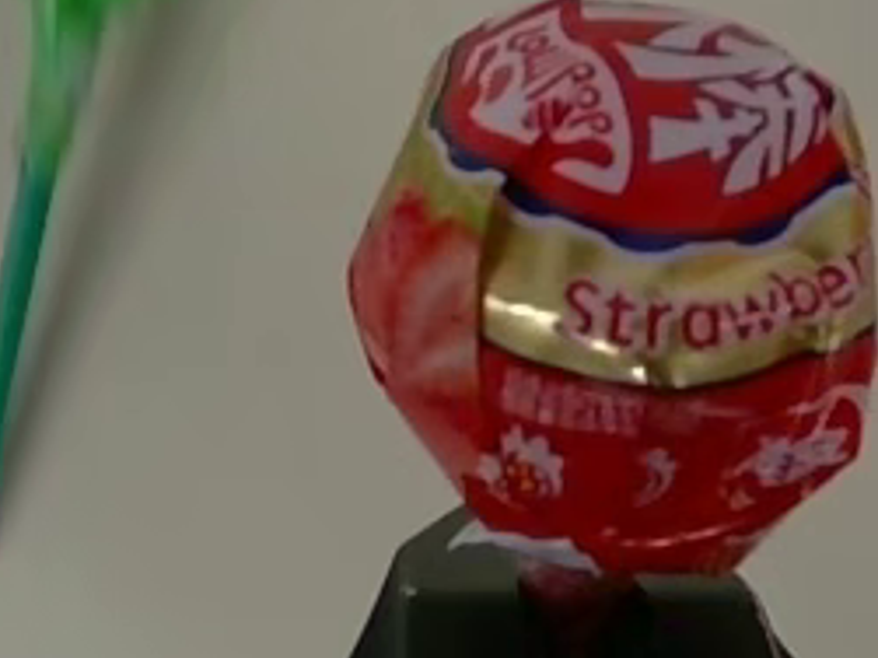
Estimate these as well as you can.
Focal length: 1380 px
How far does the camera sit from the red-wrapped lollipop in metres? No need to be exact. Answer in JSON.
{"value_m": 0.07}

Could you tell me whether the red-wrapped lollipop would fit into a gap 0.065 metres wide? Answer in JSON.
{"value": true}

